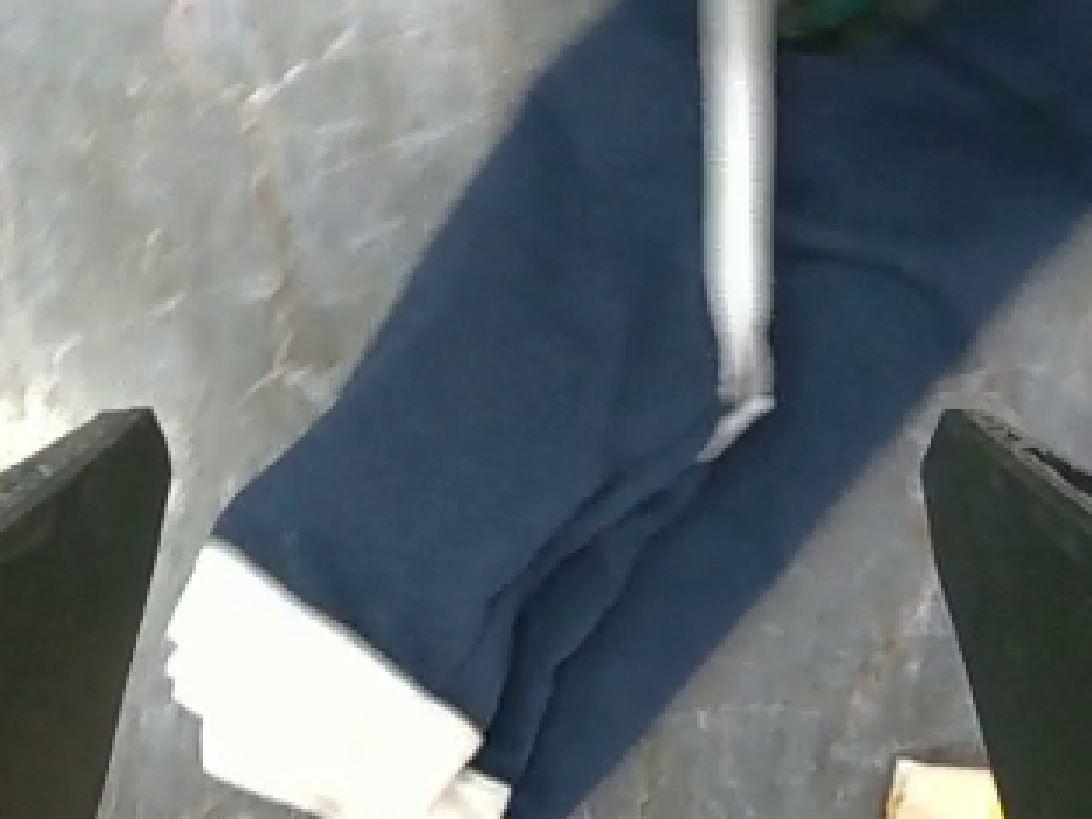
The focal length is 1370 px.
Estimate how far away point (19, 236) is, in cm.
25.1
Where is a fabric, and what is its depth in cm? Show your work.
Location: (446, 610)
Endpoints: (262, 792), (926, 15)
Size in pixels = √((926 - 262)² + (792 - 15)²) = 1022 px
Real size ≈ 19.0 cm
Distance = focal length × real size / size in pixels = 1370 × 19.0 / 1022 = 25.5 cm
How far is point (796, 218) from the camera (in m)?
0.26
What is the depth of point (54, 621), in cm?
11.9
